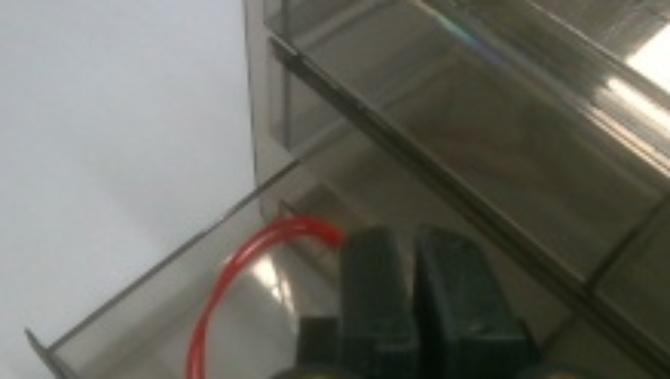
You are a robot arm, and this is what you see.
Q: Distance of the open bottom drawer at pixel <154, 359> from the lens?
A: 16.8 centimetres
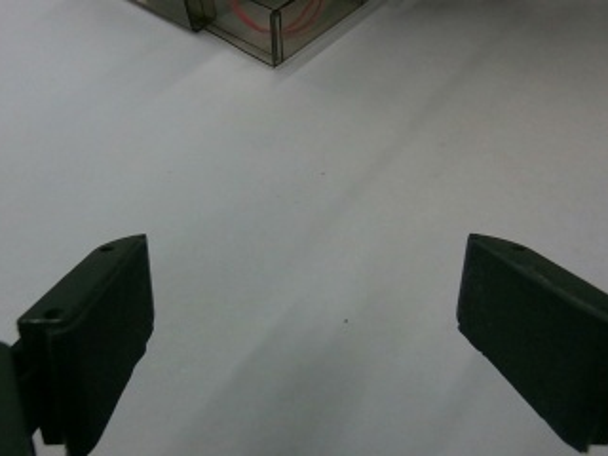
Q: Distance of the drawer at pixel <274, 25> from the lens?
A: 21.2 centimetres
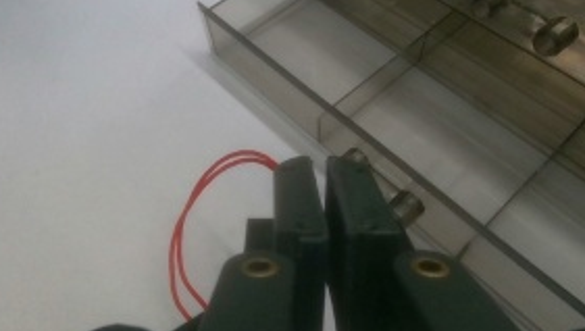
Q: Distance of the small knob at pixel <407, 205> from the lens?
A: 15.9 centimetres
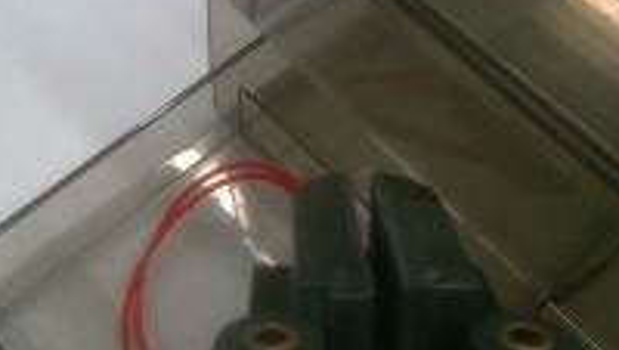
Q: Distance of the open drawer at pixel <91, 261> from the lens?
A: 14.2 centimetres
